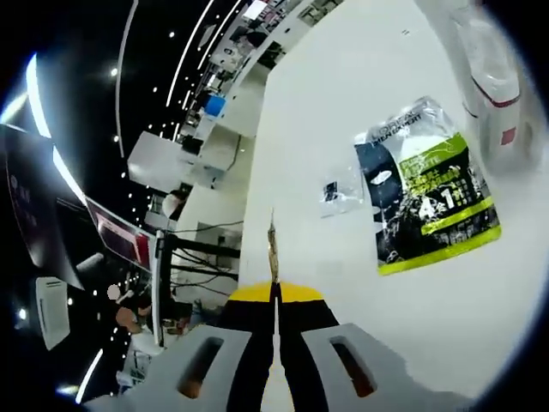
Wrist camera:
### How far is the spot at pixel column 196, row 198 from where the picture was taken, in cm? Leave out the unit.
181.9

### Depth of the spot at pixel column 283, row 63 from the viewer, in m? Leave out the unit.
0.602

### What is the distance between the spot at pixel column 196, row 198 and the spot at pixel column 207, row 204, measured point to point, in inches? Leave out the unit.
5.2

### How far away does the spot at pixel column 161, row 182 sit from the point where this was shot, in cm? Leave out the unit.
393.5

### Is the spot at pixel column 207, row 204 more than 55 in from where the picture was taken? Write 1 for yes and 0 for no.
1

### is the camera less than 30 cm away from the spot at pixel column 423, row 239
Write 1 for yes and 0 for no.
1

